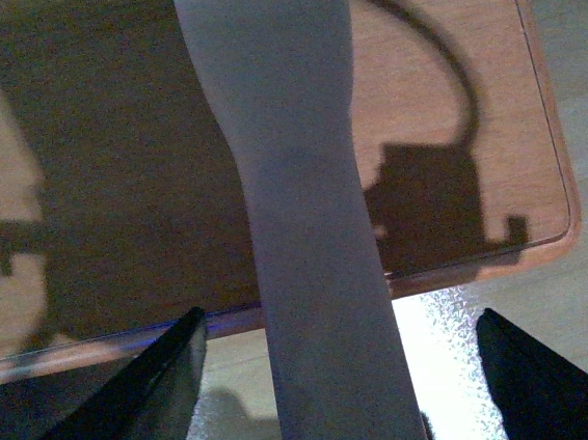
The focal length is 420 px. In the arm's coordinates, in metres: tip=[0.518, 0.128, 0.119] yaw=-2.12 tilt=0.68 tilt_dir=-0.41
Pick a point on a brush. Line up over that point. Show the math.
Brush: at (305, 237)
Going straight down, the gripper lands at: (337, 323)
Error right in the image ≈ -0.006 m
Error up in the image ≈ 0.020 m
Image right, in the arm's axes = (cos(yaw), sin(yaw)) = (cos(-2.12), sin(-2.12)) = (-0.522, -0.853)
Image up, in the arm's axes = (-sin(yaw), cos(yaw)) = (0.853, -0.522)
Move = error right × image right + error up × image up = -0.006 × (-0.522, -0.853) + 0.020 × (0.853, -0.522) = (0.020, -0.005) m
Target = tip + move = (0.518, 0.128) + (0.020, -0.005) = (0.538, 0.123) m
Length of the move = √(0.020² + (-0.005)²) = 0.021 m
Lined up before moving (within 0.02 m)? 0.021 ≥ 0.02, so no
